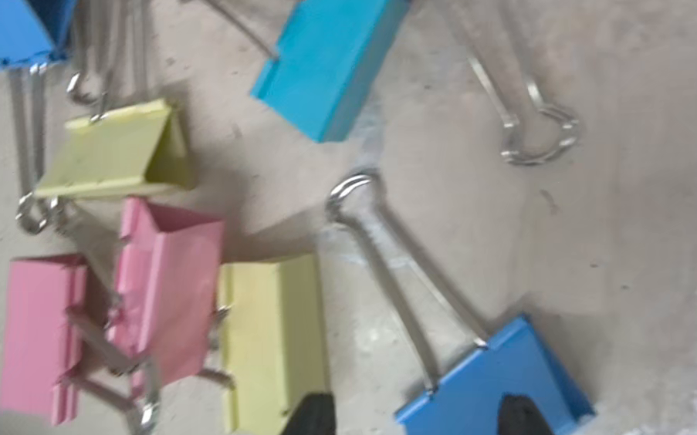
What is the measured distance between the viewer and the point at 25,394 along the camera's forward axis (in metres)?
0.214

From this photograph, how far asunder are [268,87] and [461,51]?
65mm

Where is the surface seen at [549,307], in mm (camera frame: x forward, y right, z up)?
(158, 62, -25)

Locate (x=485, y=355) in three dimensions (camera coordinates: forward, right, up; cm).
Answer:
(16.4, 4.3, -3.9)

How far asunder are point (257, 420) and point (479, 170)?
0.335 feet

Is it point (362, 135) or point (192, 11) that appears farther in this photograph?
point (192, 11)

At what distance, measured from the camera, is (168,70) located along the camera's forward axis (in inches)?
8.47

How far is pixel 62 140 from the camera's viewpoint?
0.787ft

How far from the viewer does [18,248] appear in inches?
9.90

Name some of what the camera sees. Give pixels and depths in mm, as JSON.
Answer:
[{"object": "blue clip", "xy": [507, 362], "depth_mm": 156}]

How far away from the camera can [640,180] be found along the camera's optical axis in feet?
0.473

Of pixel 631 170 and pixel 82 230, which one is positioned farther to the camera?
pixel 82 230

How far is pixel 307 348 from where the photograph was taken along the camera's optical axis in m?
0.180

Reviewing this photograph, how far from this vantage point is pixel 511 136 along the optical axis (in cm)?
15.9

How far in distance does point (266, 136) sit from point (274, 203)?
0.023 meters

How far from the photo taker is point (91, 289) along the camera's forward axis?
0.724 ft

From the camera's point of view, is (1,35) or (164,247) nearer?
(164,247)

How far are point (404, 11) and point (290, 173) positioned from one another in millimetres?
68
